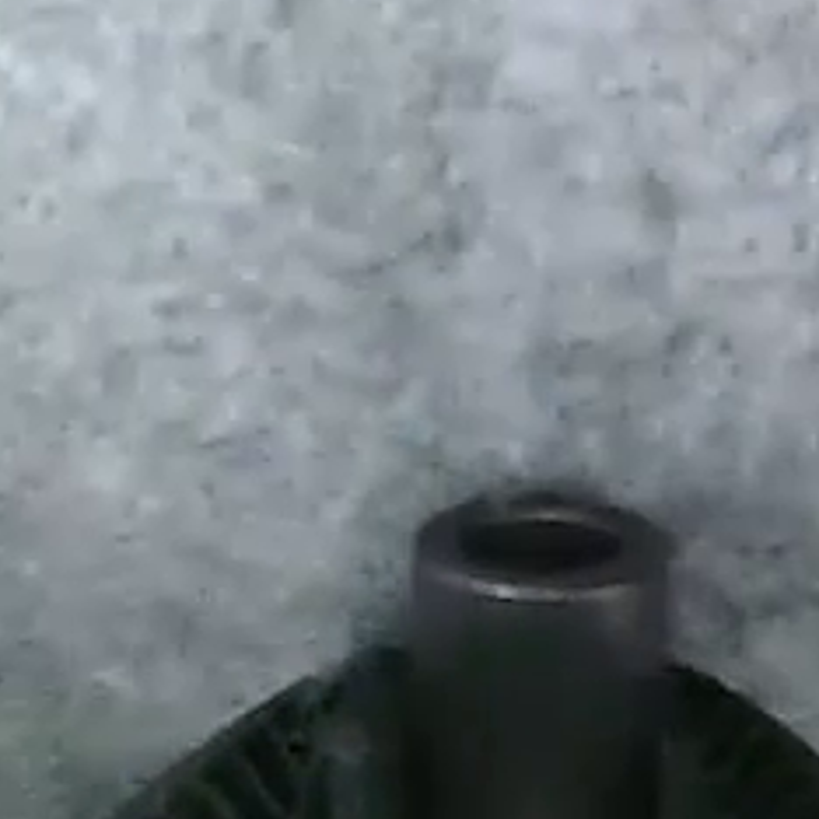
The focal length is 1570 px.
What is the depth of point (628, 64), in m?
0.107
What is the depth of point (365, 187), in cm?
11.0
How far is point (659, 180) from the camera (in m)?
0.110
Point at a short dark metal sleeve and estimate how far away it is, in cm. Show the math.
Position in the image: (540, 589)
Endpoints: (414, 759), (656, 759)
Size in pixels = 656 − 414 = 242 px
Physical size ≈ 1.7 cm
Depth = focal length × physical size ÷ size in pixels = 1570 × 1.7 ÷ 242 = 11.0 cm
